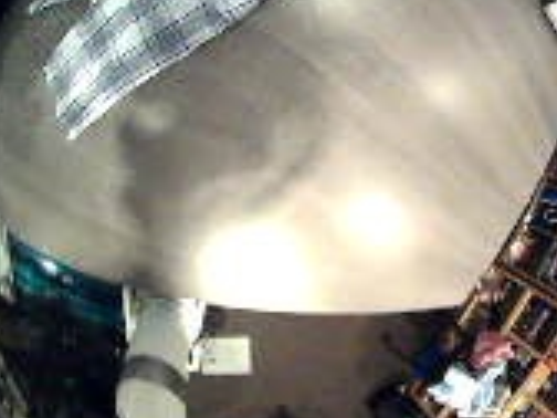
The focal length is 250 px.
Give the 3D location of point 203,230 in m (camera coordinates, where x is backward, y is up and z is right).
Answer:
(-0.308, -0.024, -0.088)

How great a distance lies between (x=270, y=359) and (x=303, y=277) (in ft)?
4.24

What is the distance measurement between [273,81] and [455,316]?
215.9cm

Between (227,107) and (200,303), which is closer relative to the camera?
(227,107)

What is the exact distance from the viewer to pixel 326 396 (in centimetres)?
156.5

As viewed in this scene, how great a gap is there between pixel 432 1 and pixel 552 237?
2.01 meters

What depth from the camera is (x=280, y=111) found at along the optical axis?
0.910 ft

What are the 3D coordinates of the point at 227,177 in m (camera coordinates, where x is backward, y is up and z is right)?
(-0.294, 0.034, -0.058)

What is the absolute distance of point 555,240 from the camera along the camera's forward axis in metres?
1.00

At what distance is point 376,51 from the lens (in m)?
0.26

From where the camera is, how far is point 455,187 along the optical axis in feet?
1.08

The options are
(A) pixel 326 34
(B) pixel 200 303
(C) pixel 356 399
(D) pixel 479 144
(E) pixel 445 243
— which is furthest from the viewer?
(C) pixel 356 399

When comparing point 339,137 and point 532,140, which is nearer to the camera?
point 339,137

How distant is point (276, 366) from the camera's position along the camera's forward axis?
1.40m

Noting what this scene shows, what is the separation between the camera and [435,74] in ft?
0.89

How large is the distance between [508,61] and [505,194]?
264mm

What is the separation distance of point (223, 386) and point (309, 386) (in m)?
0.57

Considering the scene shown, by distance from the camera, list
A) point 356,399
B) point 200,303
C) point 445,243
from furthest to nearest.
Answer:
point 356,399 → point 200,303 → point 445,243

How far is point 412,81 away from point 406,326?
1711 mm

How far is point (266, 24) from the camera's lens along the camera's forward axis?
9.72 inches

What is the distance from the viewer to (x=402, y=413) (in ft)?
4.44

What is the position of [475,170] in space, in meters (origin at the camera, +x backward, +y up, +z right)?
(-0.323, 0.073, 0.318)

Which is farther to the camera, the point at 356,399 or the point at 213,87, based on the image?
the point at 356,399
